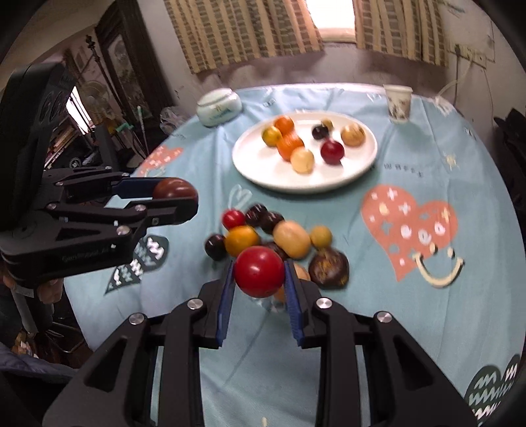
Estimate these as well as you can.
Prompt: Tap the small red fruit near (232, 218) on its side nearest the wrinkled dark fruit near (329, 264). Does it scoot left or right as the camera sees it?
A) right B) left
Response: B

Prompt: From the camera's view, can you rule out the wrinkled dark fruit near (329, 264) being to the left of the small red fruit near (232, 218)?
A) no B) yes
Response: B

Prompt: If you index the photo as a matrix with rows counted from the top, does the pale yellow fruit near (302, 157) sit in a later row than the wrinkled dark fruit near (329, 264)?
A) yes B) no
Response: B

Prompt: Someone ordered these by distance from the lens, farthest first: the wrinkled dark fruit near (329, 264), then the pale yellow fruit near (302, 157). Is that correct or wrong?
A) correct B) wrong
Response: B

